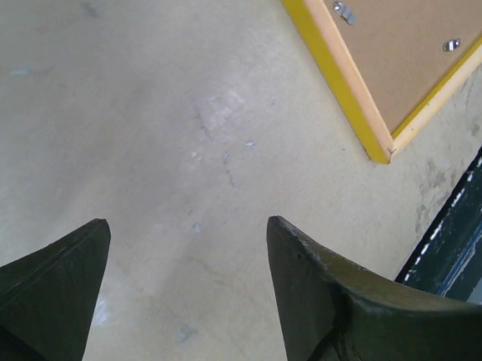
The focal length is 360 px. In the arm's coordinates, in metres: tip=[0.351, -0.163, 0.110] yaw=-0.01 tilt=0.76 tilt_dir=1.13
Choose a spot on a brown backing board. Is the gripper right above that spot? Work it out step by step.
Brown backing board: at (424, 2)
Spot straight below the gripper: (140, 181)
Error right in the image ≈ 0.239 m
Error up in the image ≈ 0.136 m
Image right, in the arm's axes = (cos(yaw), sin(yaw)) = (cos(-0.01), sin(-0.01)) = (1.000, -0.010)
Image up, in the arm's axes = (-sin(yaw), cos(yaw)) = (0.010, 1.000)
Move = error right × image right + error up × image up = 0.239 × (1.000, -0.010) + 0.136 × (0.010, 1.000) = (0.240, 0.134) m
Target = tip + move = (0.351, -0.163) + (0.240, 0.134) = (0.591, -0.029) m
Length of the move = √(0.240² + 0.134²) = 0.275 m
Lined up (within 0.02 m)? 0.275 ≥ 0.02, so no
